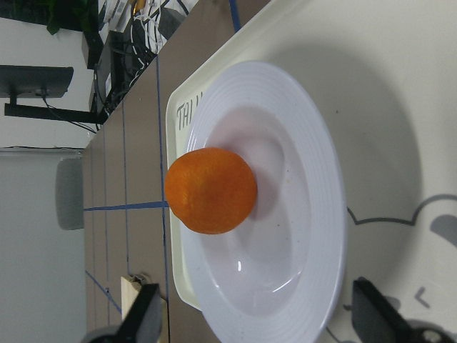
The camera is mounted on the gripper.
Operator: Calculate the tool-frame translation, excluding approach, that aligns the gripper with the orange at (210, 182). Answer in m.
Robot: 0.027 m left, 0.038 m up
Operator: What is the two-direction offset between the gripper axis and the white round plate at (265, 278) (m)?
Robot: 0.018 m right, 0.044 m down
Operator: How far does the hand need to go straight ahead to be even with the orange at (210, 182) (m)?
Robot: 0.102 m
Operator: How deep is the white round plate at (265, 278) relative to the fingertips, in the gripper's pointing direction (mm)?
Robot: 114 mm
